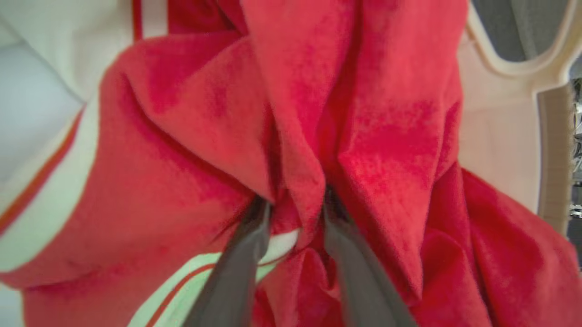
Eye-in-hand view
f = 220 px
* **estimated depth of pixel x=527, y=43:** 18.2 centimeters
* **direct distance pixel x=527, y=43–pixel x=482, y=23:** 4.3 centimeters
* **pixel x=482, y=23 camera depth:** 18.9 centimeters
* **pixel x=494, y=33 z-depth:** 19.1 centimeters
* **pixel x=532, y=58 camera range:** 19.1 centimeters
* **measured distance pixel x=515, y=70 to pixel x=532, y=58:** 1.9 centimeters
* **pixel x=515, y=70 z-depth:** 21.0 centimeters
